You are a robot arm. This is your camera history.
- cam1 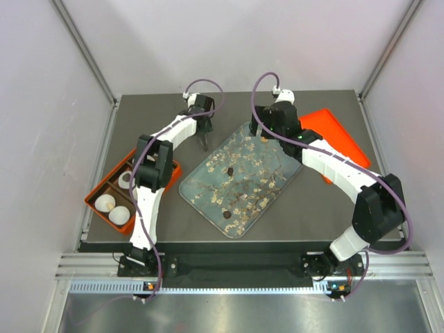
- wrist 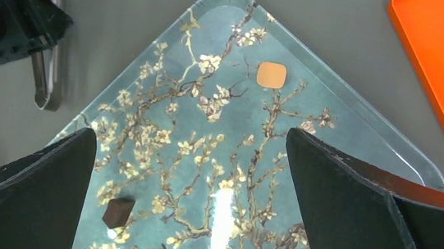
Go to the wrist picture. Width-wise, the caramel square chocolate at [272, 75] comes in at 1.1in.
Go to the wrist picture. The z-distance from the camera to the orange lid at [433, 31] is 11.9in.
